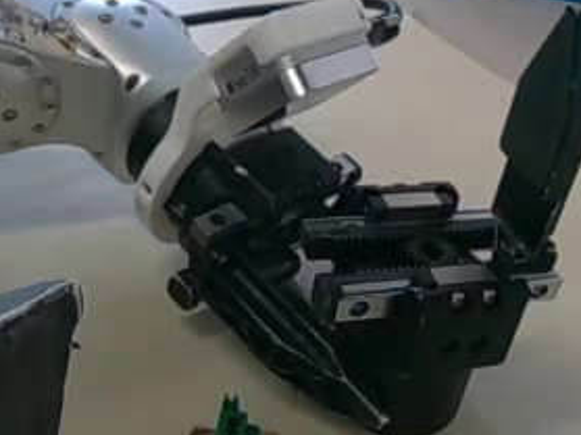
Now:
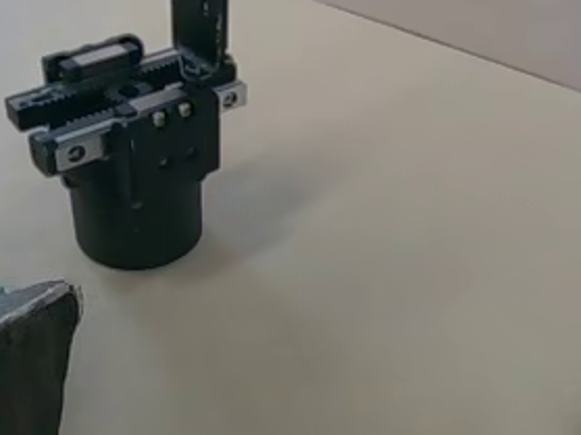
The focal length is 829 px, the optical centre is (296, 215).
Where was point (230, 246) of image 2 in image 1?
out of view
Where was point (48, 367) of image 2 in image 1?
on the gripper
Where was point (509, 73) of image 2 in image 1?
out of view
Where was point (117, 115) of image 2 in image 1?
[415, 281]
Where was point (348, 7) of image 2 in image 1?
out of view
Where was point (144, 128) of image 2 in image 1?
[440, 305]
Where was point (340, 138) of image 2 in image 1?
out of view
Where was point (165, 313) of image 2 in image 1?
out of view
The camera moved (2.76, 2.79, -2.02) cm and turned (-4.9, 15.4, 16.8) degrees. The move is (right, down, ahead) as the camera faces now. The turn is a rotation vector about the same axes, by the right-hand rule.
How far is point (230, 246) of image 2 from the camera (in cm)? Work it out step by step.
Match in image 1: out of view, so can't triangulate
Depth ≈ 29.8 cm
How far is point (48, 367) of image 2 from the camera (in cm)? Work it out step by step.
Match in image 1: it moves with the camera, so can't triangulate
Depth ≈ 9.2 cm
